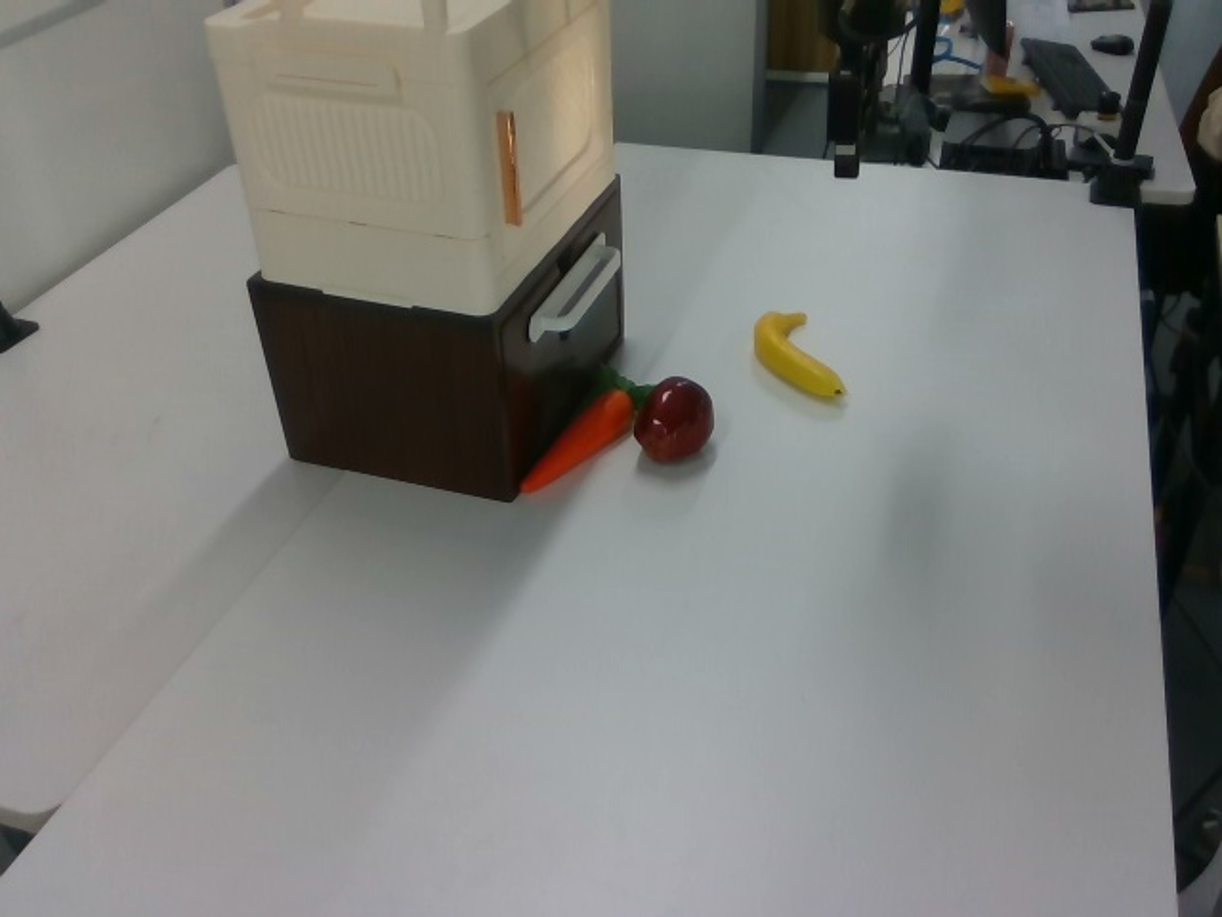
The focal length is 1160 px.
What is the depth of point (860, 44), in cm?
97.4
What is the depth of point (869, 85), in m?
1.00
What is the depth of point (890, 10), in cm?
95.9
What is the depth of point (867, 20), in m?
0.96
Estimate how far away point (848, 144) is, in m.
1.01
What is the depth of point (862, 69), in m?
0.98
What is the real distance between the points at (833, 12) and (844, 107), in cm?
7.8
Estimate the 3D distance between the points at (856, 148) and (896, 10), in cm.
11.7
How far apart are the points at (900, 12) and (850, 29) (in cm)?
4.3
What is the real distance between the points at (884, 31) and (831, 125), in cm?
8.5
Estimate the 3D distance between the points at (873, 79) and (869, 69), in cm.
1.0
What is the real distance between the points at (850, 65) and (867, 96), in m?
0.03
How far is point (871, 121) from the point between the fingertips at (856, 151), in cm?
4.4
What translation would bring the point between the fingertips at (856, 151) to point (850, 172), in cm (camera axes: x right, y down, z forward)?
-1.4, 3.0, -4.3
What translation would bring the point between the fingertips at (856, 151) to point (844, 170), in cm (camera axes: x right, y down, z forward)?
-1.9, 2.8, -4.3
